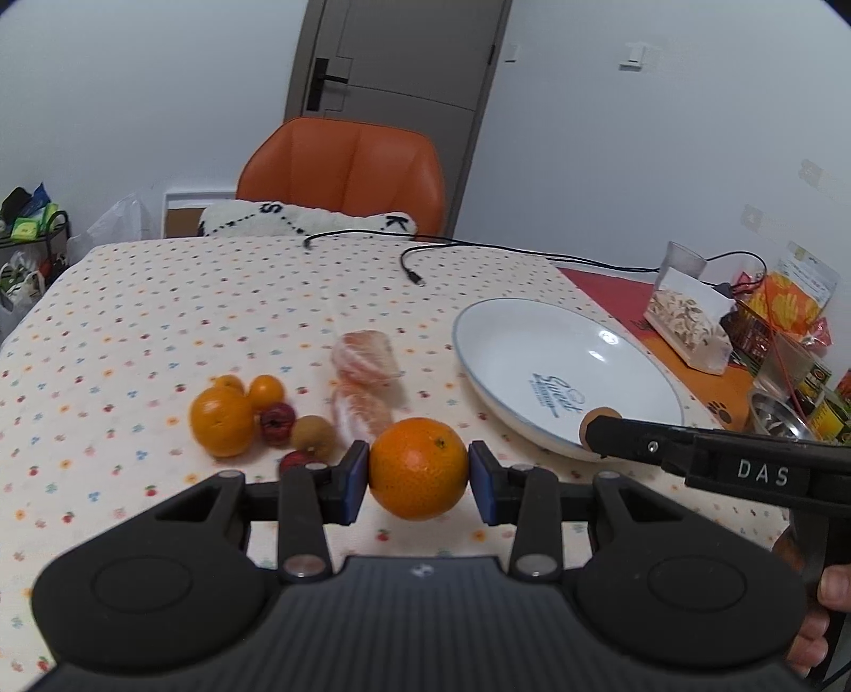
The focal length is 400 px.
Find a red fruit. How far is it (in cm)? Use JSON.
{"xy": [276, 421], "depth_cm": 21.7}
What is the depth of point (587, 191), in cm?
111.7
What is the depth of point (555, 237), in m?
1.286
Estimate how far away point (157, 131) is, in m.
1.151
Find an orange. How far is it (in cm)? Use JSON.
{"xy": [418, 460], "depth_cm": 12.9}
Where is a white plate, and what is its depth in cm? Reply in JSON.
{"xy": [542, 363], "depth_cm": 35.3}
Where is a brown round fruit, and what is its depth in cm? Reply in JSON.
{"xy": [314, 436], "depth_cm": 20.9}
